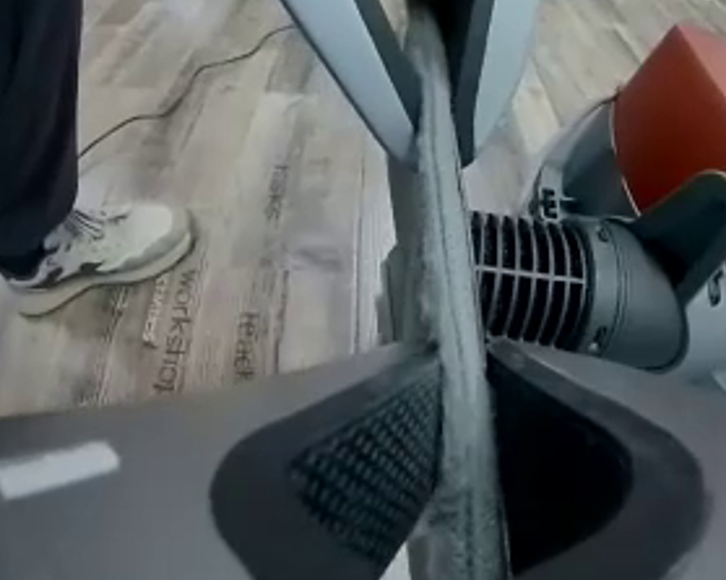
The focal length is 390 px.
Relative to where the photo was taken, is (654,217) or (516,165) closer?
(654,217)

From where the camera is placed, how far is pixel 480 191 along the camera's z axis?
0.61 m

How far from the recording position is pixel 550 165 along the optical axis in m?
0.23

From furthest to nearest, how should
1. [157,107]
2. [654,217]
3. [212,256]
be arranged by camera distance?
[157,107], [212,256], [654,217]

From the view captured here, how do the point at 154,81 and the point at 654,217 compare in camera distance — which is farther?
the point at 154,81

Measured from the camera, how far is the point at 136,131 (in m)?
0.64

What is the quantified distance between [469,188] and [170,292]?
464mm

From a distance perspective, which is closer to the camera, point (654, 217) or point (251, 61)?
point (654, 217)

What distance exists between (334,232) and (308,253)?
0.159ft

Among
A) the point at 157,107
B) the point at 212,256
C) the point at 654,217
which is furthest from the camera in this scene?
the point at 157,107

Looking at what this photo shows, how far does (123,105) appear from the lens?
668mm

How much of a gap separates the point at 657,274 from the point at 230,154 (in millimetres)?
640

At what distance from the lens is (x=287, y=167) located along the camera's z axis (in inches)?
24.38

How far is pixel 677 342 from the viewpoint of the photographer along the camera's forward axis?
0.12m

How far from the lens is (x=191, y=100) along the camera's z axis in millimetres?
676

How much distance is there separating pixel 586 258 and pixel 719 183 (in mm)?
52

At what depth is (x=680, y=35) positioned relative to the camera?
123 mm

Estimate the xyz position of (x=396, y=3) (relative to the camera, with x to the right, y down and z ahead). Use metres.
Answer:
(0.053, -0.732, 0.846)

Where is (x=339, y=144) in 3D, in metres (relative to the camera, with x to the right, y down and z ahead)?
(-0.047, -0.240, 0.643)

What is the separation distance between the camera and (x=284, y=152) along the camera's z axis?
63.2 cm

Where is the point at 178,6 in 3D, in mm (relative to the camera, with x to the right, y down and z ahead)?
(-507, -645, 807)

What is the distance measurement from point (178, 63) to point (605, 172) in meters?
0.84

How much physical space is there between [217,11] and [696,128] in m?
1.04
